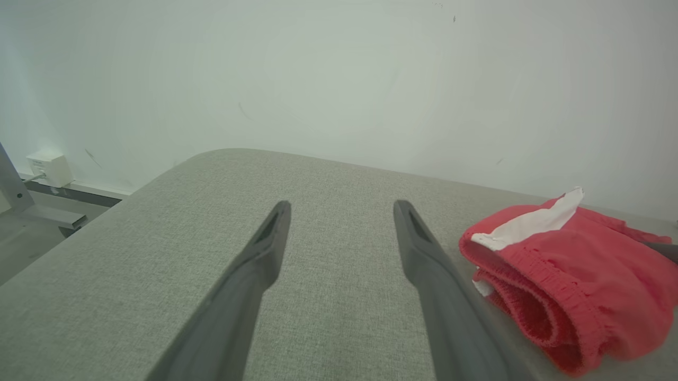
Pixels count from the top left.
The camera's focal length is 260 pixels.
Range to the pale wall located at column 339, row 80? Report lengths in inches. Approximately 20.3 in.
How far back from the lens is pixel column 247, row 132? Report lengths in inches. About 23.4 in from the camera.
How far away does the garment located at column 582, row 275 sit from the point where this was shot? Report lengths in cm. It's 18.6 cm away.
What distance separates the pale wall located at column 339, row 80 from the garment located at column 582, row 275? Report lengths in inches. The distance is about 19.0 in.
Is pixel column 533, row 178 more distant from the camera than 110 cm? no
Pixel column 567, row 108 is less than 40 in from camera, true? yes
